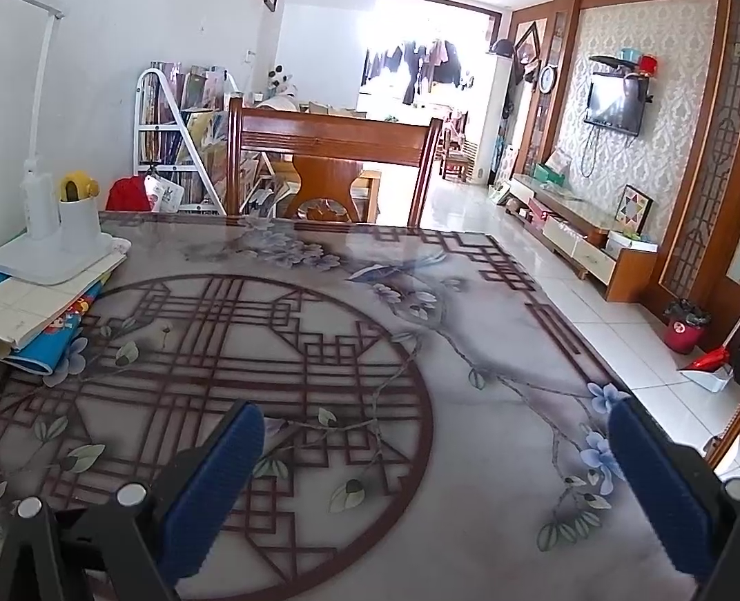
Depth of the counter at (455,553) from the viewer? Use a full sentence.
In camera coordinates, the counter at (455,553) has a depth of 0.8 feet.
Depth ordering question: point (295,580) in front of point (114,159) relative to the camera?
Yes
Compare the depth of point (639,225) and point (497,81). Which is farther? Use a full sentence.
Comparing point (497,81) and point (639,225), the more distant object is point (497,81).
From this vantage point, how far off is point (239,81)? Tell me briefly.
The camera depth at point (239,81) is 7.2 feet.
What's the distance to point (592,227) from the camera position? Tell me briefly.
Point (592,227) has a depth from the camera of 8.6 feet.
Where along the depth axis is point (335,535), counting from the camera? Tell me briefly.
Point (335,535) appears at a camera distance of 0.8 feet.
